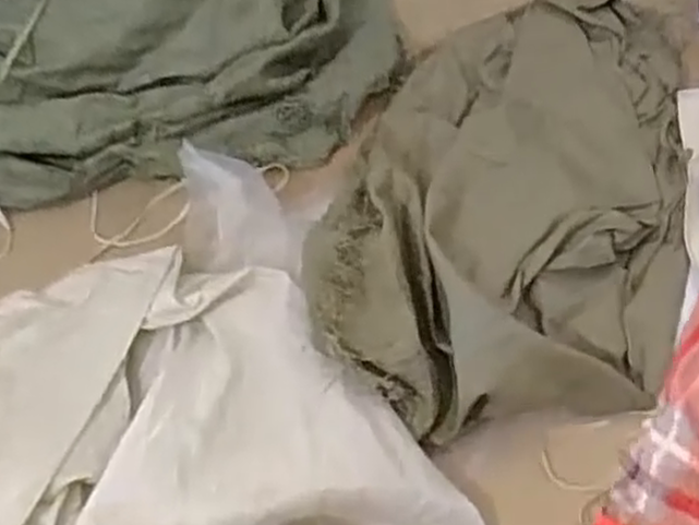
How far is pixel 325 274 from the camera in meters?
0.887

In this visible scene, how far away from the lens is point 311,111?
3.738 ft

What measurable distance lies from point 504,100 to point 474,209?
0.181 metres

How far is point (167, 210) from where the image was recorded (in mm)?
1150

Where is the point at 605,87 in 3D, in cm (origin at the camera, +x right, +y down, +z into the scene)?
(34.3, -23.5, 105.9)

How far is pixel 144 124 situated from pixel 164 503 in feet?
1.677

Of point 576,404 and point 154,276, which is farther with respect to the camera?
point 154,276

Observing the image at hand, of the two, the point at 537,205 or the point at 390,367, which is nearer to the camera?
the point at 390,367

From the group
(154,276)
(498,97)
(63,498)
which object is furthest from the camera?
(498,97)

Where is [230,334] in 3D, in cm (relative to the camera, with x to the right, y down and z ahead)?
(-12.3, 7.6, 94.2)

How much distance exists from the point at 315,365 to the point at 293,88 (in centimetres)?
44.1

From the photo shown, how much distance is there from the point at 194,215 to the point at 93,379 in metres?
0.233

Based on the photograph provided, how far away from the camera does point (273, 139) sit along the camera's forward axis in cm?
115.0

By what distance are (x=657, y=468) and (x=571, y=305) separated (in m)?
0.601

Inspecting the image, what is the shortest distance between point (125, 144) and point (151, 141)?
0.034 metres

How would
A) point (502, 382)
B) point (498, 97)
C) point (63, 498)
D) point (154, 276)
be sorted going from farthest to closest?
point (498, 97), point (154, 276), point (63, 498), point (502, 382)

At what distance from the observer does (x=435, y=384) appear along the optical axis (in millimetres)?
838

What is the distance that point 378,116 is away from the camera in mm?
1112

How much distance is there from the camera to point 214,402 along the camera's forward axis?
875mm

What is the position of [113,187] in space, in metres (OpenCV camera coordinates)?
(-0.299, -0.101, 1.156)

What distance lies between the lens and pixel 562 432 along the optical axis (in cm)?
81.6

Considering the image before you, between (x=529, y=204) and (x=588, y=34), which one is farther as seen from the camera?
(x=588, y=34)

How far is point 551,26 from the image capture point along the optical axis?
113.2 cm
